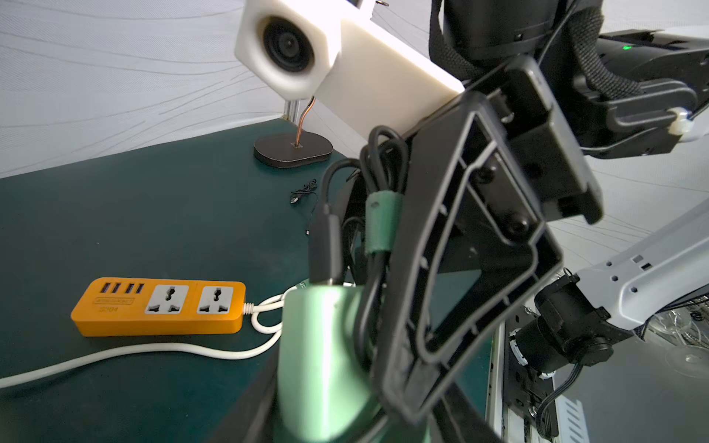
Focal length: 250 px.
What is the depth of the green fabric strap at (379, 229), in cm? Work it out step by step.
True size ≈ 1.9 cm
Edge pixels: (377, 252), (385, 190)
Size in the image = √((385 − 377)² + (252 − 190)²) = 63 px
Distance from the camera = focal length × true size / size in the image = 250 × 1.9 / 63 = 7.5 cm
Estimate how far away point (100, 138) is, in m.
0.422
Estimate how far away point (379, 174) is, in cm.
8.6
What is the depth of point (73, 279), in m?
0.291
